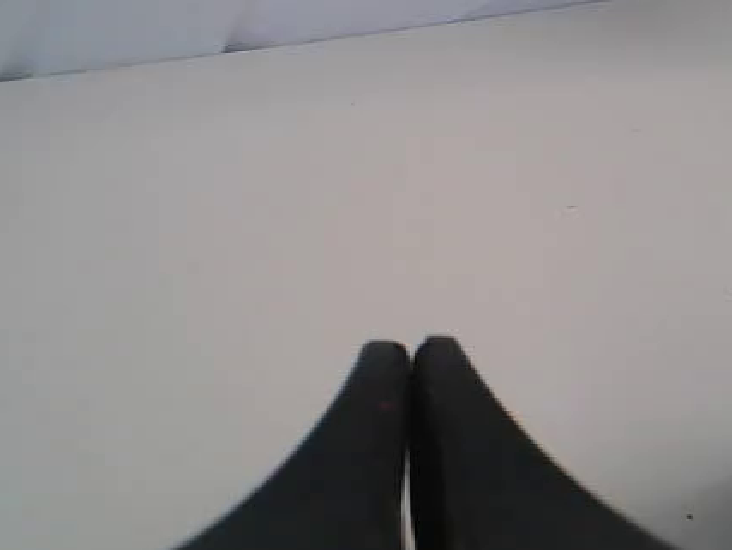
The camera is separated from the spot at <311, 321> by 40 cm.
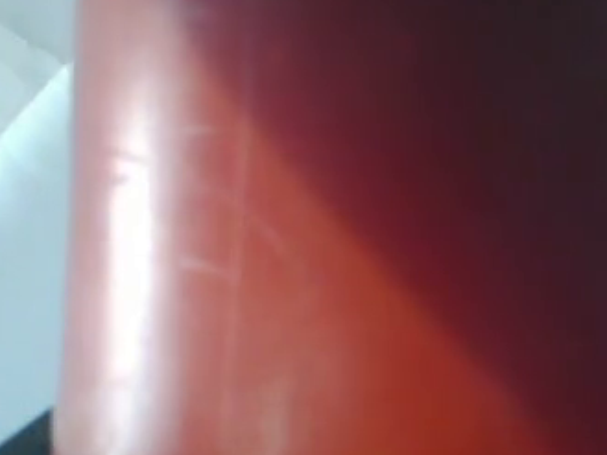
The camera is separated from the red sauce at pixel <574, 163> by 7 cm.
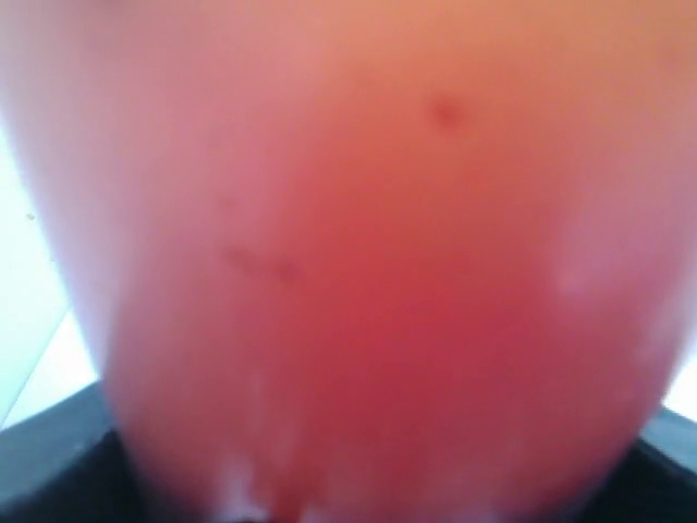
The camera is separated from the spot at <68, 416> by 8 cm.
